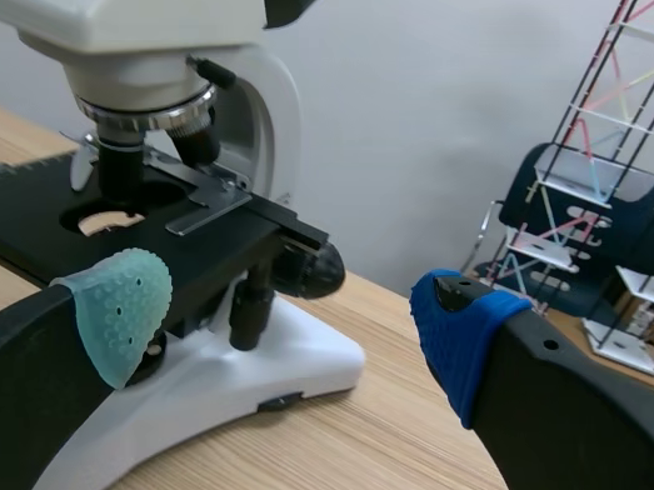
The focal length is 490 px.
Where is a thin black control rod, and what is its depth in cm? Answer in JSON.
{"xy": [246, 316], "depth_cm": 33.5}
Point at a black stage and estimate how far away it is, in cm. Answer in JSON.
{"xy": [31, 209], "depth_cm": 24.3}
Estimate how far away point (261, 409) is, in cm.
39.2
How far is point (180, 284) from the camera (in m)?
0.223
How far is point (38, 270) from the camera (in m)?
0.215
